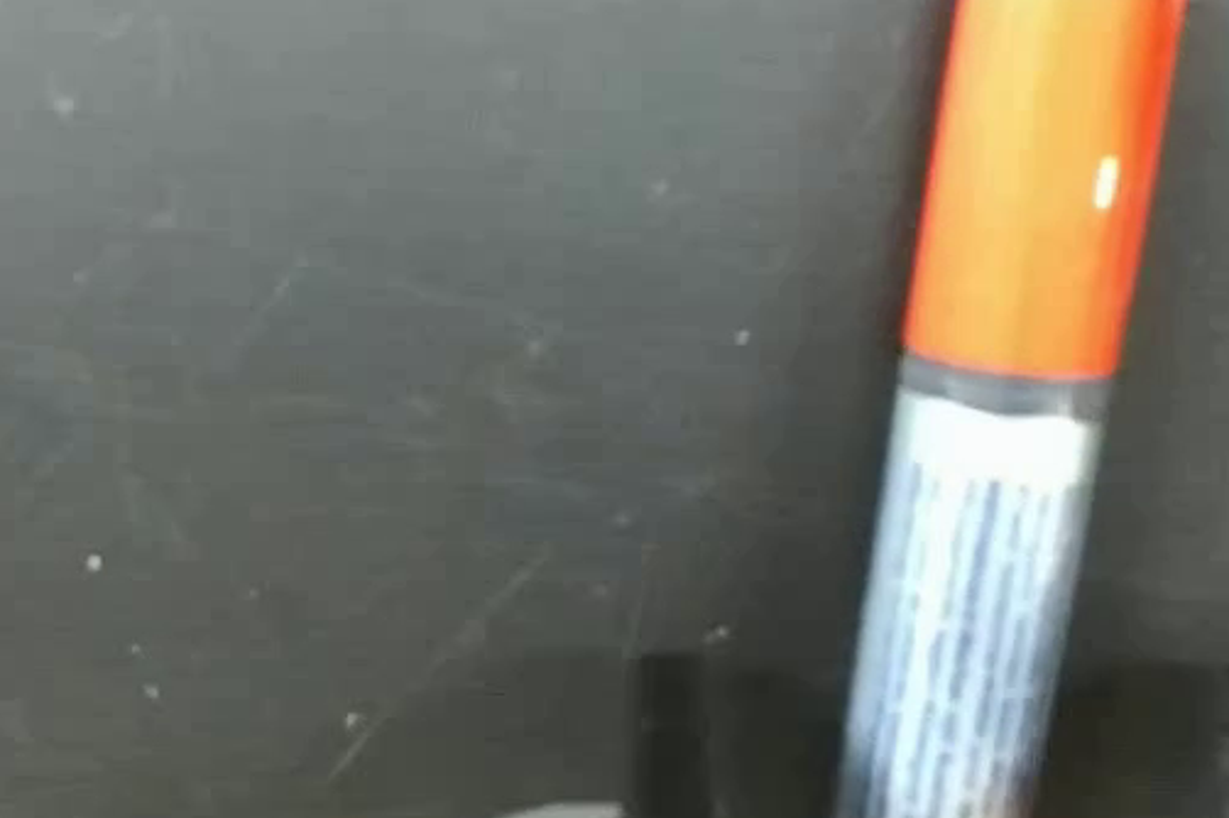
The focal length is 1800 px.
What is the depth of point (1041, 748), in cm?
16.6
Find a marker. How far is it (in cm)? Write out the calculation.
Position in the image: (990, 476)
Endpoints: (881, 487), (1086, 524)
Size in pixels = sqrt((1086 - 881)^2 + (524 - 487)^2) = 208 px
Physical size ≈ 1.8 cm
Distance = focal length * physical size / size in pixels = 1800 * 1.8 / 208 = 15.6 cm
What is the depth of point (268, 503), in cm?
17.3
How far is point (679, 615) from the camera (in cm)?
17.4
